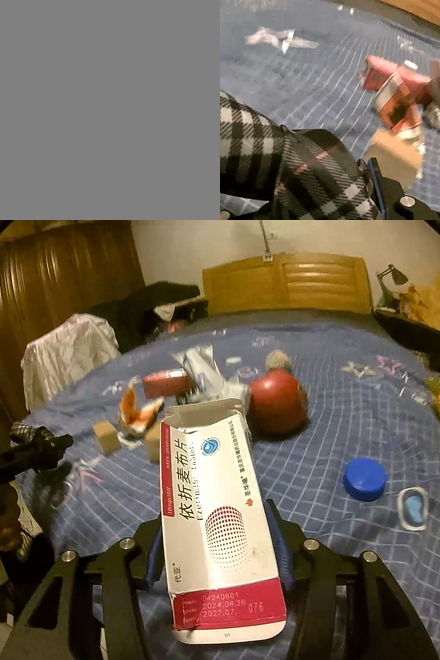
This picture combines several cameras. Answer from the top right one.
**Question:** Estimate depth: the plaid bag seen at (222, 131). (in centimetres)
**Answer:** Looks like 5.7 cm.

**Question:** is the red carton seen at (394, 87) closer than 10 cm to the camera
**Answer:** no

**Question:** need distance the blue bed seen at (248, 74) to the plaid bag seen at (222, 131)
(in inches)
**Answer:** Somewhere around 8.4 in.

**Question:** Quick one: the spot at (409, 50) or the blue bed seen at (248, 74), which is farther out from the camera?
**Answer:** the spot at (409, 50)

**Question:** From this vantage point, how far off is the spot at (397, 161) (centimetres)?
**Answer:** Roughly 15.7 cm.

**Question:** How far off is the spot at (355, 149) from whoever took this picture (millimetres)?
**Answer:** The depth is 188 mm.

